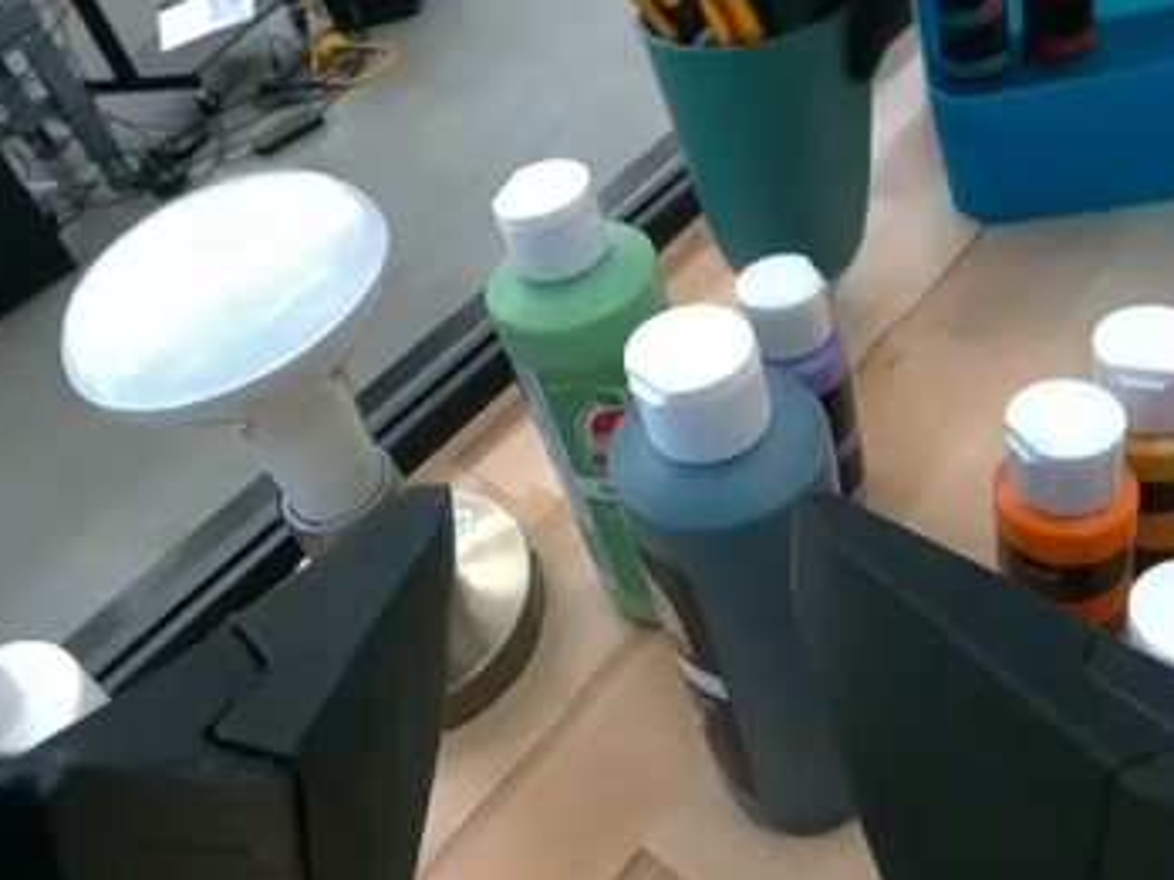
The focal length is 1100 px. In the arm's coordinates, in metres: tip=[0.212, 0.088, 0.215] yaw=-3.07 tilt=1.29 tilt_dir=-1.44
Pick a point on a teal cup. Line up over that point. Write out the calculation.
Teal cup: at (767, 102)
Spot straight below the gripper: below the picture
Error right in the picture ~ 0.055 m
Error up in the picture ~ 0.278 m
Picture right, in the arm's axes = (cos(yaw), sin(yaw)) = (cos(-3.07), sin(-3.07)) = (-0.997, -0.072)
Picture up, in the arm's axes = (-sin(yaw), cos(yaw)) = (0.072, -0.997)
Move = error right * picture right + error up * picture up = 0.055 * (-0.997, -0.072) + 0.278 * (0.072, -0.997) = (-0.035, -0.281) m
Target = tip + move = (0.212, 0.088) + (-0.035, -0.281) = (0.177, -0.193) m
Distance to move = sqrt((-0.035)**2 + (-0.281)**2) = 0.283 m
Lined up to begin with (within 0.02 m)? 0.283 >= 0.02, so no
